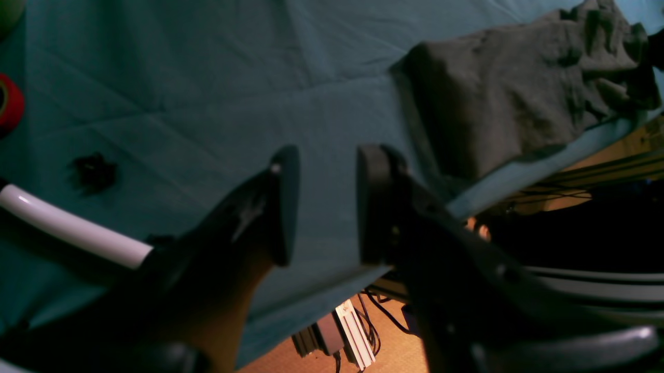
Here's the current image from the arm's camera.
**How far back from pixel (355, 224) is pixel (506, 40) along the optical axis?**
2.2 inches

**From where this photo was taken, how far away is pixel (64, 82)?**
7.9 inches

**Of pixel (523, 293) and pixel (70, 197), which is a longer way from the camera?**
pixel (70, 197)

